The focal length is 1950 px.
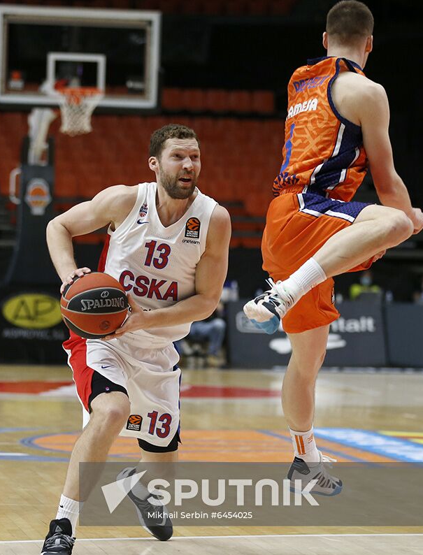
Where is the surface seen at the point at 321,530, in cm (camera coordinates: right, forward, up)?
(53, 947, -123)

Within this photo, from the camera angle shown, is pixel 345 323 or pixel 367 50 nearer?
pixel 367 50

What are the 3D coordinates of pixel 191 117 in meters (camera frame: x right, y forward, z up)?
(-0.46, 44.14, 3.64)

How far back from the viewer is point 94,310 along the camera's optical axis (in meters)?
7.93

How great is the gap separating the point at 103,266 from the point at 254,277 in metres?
28.1

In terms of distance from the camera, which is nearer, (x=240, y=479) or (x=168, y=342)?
(x=168, y=342)

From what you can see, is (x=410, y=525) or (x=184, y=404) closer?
(x=410, y=525)

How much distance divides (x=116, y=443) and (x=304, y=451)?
16.0ft

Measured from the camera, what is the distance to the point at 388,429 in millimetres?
17169

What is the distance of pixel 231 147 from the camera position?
43611 mm

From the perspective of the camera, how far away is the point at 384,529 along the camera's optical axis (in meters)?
9.56

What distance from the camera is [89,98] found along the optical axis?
27.5m

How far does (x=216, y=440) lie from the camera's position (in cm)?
1523

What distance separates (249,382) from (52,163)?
21.7ft

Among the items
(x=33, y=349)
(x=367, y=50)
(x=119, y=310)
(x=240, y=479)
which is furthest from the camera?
(x=33, y=349)

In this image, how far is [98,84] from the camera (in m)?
27.6

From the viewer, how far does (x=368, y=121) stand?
9009 millimetres

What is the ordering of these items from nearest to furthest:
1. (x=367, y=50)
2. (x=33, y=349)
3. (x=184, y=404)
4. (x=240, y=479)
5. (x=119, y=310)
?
(x=119, y=310) < (x=367, y=50) < (x=240, y=479) < (x=184, y=404) < (x=33, y=349)

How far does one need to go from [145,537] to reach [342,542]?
905mm

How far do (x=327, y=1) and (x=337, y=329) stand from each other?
12854 millimetres

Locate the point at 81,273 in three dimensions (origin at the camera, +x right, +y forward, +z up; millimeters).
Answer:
(-545, 8175, 16)

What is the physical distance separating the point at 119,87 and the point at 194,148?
1919cm

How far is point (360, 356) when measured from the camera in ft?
100
